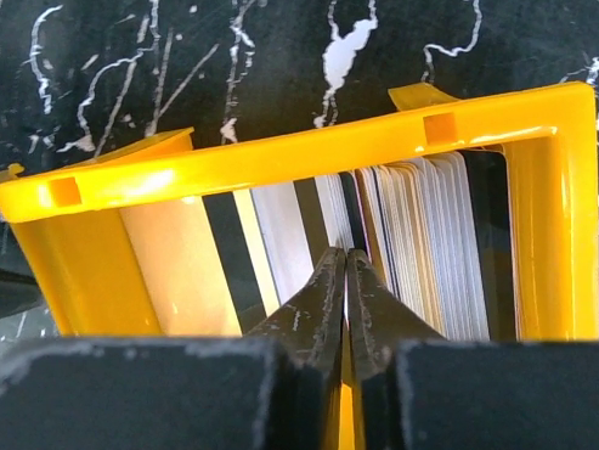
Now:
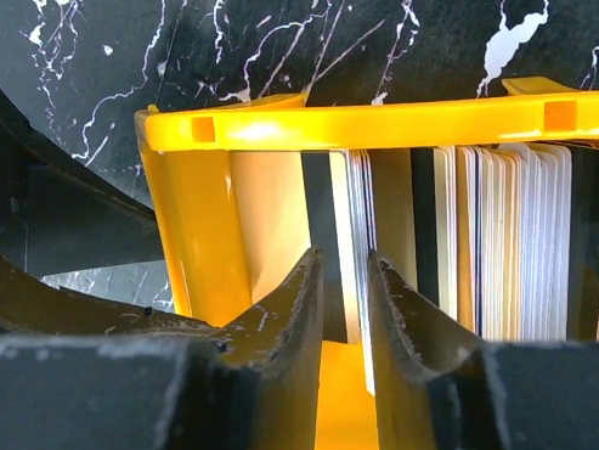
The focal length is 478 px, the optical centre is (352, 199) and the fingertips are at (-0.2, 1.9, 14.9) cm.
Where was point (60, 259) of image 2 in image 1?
out of view
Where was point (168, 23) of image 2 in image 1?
out of view
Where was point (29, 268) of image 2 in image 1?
out of view
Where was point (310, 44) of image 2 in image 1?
[145, 79]
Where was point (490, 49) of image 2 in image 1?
[328, 60]
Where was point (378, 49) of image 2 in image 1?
[217, 75]
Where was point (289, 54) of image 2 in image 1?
[125, 92]
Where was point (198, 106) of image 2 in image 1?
[41, 163]
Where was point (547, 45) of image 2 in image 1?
[381, 49]
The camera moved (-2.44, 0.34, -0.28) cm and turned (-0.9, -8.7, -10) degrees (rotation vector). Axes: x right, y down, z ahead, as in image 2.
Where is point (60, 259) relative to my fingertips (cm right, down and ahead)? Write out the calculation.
Match in image 1: out of view, so can't triangulate
Estimated depth: about 18.1 cm
Right of the camera = (x - centre x) * depth / focal length = (60 - 352) * 18.1 / 478 = -11.1 cm
Down from the camera = (y - centre y) * depth / focal length = (259 - 199) * 18.1 / 478 = 2.3 cm
From the fingertips = (right, down, depth) - fingertips = (-11.1, 2.3, 18.1) - (-0.2, 1.9, 14.9) = (-10.9, 0.4, 3.2) cm
Between the fingers? no
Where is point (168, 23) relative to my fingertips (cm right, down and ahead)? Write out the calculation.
Match in image 1: out of view, so can't triangulate
Estimated depth: about 20.0 cm
Right of the camera = (x - centre x) * depth / focal length = (168 - 352) * 20.0 / 478 = -7.7 cm
Down from the camera = (y - centre y) * depth / focal length = (23 - 199) * 20.0 / 478 = -7.4 cm
From the fingertips = (right, down, depth) - fingertips = (-7.7, -7.4, 20.0) - (-0.2, 1.9, 14.9) = (-7.5, -9.3, 5.1) cm
Between the fingers? no
